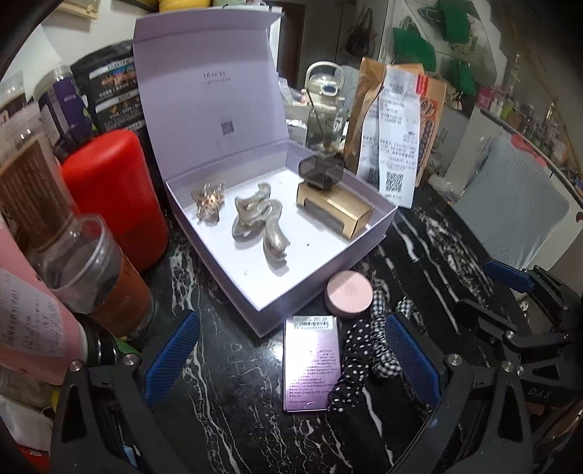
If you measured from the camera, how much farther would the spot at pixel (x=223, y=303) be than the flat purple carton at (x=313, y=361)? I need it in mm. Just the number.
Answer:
45
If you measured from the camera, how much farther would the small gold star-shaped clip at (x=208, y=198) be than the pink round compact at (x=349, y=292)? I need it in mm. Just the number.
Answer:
53
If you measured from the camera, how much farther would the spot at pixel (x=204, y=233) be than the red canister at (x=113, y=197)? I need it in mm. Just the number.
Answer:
122
